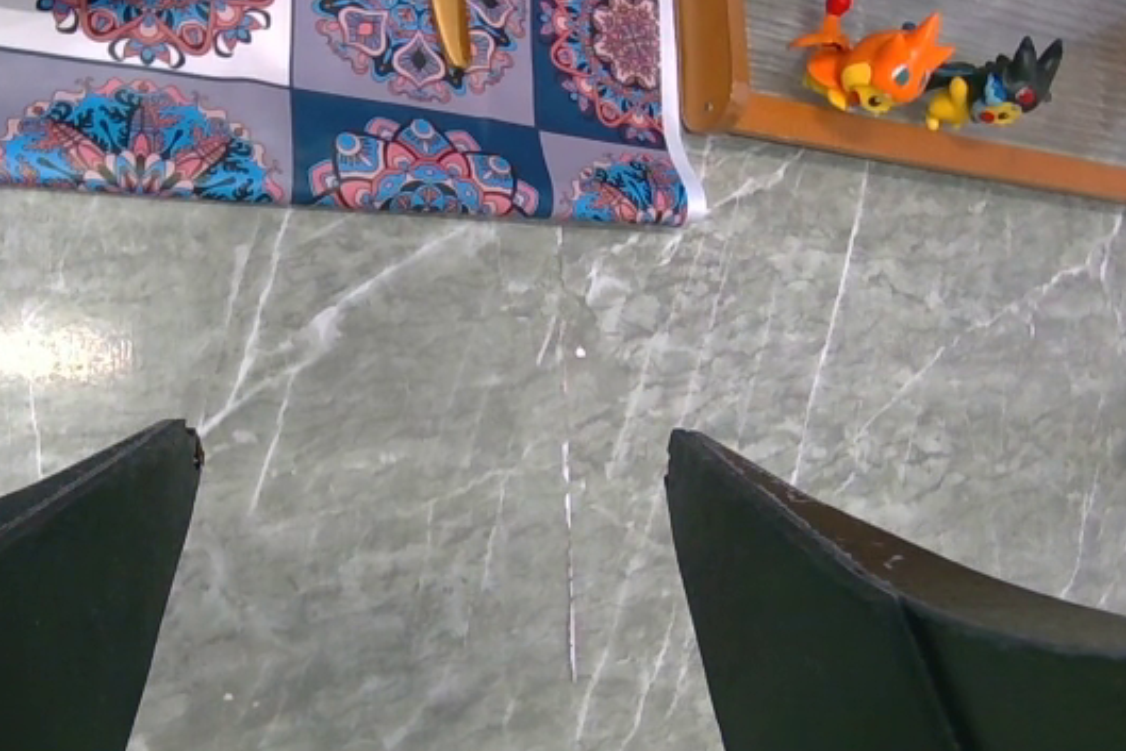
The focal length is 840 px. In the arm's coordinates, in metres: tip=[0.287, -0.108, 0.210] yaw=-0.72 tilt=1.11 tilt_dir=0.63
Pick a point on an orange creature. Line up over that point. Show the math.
Orange creature: pixel (880, 73)
Spot straight below the gripper: (251, 473)
Gap right in the image ~ 0.268 m
Gap up in the image ~ 0.190 m
Image right, in the arm's axes = (cos(yaw), sin(yaw)) = (cos(-0.72), sin(-0.72)) = (0.752, -0.659)
Image up, in the arm's axes = (-sin(yaw), cos(yaw)) = (0.659, 0.752)
Move = gap right * image right + gap up * image up = 0.268 * (0.752, -0.659) + 0.190 * (0.659, 0.752) = (0.327, -0.034) m
New position = tip + move = (0.287, -0.108) + (0.327, -0.034) = (0.614, -0.142) m
Length of the move = sqrt(0.327**2 + (-0.034)**2) = 0.329 m
Lined up before moving (within 0.02 m)? 0.329 >= 0.02, so no
